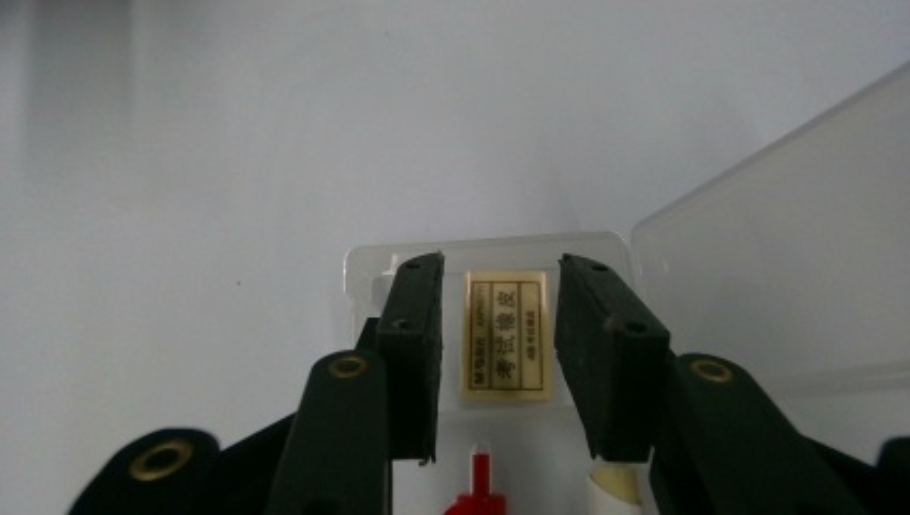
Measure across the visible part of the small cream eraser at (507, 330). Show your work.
Physical size ~ 3.0 cm
Edge pixels: (507, 271), (507, 400)
Apparent size = 400 - 271 = 129 px
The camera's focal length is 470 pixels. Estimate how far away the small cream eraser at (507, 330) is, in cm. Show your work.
Distance = focal length * physical size / apparent size = 470 * 3.0 / 129 = 10.9 cm
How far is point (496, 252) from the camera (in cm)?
14.1
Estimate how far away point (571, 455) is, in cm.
11.8
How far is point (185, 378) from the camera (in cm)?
13.3
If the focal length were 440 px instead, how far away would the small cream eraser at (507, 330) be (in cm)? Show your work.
Distance = focal length * physical size / apparent size = 440 * 3.0 / 129 = 10.2 cm
